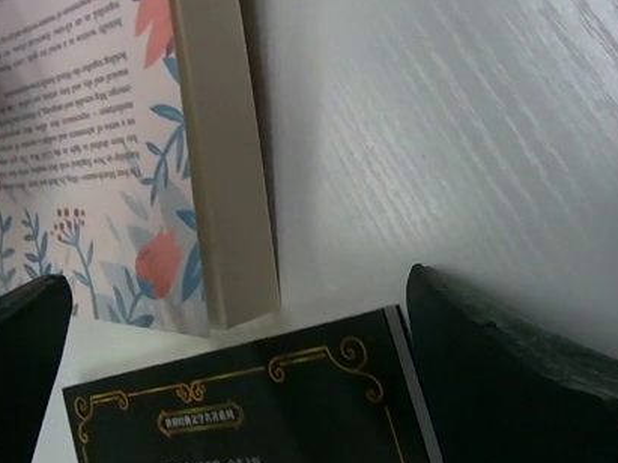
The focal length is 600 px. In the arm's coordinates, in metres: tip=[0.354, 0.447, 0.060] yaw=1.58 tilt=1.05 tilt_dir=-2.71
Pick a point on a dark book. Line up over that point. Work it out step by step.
Dark book: pixel (271, 450)
Where the gripper would land: (294, 277)
Offset right in the picture ≈ -0.006 m
Offset up in the picture ≈ -0.049 m
Picture right, in the arm's axes = (cos(yaw), sin(yaw)) = (cos(1.58), sin(1.58)) = (-0.009, 1.000)
Picture up, in the arm's axes = (-sin(yaw), cos(yaw)) = (-1.000, -0.009)
Move = offset right * picture right + offset up * picture up = -0.006 * (-0.009, 1.000) + (-0.049) * (-1.000, -0.009) = (0.049, -0.006) m
Goal = tip + move = (0.354, 0.447) + (0.049, -0.006) = (0.403, 0.441) m
Length of the move = sqrt(0.049^2 + (-0.006)^2) = 0.049 m
Lined up before the move (within 0.02 m)? 0.049 >= 0.02, so no
